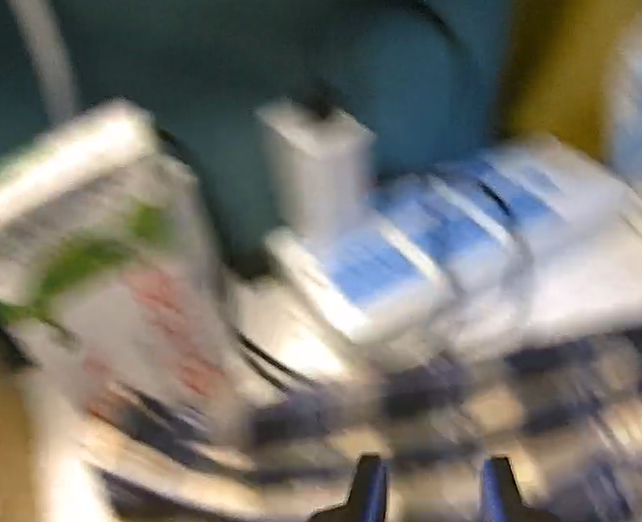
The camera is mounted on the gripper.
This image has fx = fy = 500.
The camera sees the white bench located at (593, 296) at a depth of eight inches.
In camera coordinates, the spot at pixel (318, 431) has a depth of seven inches.
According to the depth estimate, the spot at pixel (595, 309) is eight inches from the camera.
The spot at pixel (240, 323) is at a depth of nine inches.
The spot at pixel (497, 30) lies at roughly seven inches from the camera.
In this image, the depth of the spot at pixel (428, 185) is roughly nine inches.
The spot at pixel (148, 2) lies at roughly five inches from the camera.
